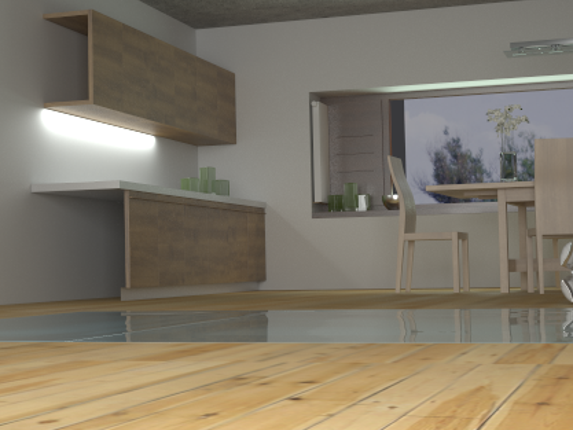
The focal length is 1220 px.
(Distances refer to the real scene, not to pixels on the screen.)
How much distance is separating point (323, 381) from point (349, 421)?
0.57 m

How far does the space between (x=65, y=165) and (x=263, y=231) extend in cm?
280

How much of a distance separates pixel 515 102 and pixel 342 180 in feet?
5.58

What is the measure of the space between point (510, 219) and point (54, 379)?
336 inches

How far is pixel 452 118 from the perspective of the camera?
36.5ft

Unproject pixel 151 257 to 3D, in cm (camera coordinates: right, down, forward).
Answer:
(-95, 30, 852)

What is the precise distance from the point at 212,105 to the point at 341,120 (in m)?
1.36

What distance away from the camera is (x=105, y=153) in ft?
30.6

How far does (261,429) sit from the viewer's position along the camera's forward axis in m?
1.57

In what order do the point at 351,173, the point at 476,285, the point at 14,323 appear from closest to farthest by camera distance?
the point at 14,323 < the point at 476,285 < the point at 351,173

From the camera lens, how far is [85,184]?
8.04 m

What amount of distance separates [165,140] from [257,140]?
1.00m

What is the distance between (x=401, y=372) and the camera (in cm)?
237

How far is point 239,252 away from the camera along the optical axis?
10401mm

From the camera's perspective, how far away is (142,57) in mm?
9131

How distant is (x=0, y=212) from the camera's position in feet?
25.4

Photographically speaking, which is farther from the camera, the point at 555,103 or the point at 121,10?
the point at 555,103

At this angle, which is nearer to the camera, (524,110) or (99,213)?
(99,213)

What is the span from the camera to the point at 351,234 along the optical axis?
10.9 m

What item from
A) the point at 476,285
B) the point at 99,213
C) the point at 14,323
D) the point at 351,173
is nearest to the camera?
the point at 14,323

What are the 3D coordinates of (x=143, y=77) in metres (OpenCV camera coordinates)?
(-1.08, -1.04, 9.14)

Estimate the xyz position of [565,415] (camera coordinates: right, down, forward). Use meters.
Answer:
(0.38, 0.27, 1.68)

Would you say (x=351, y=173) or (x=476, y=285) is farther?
(x=351, y=173)
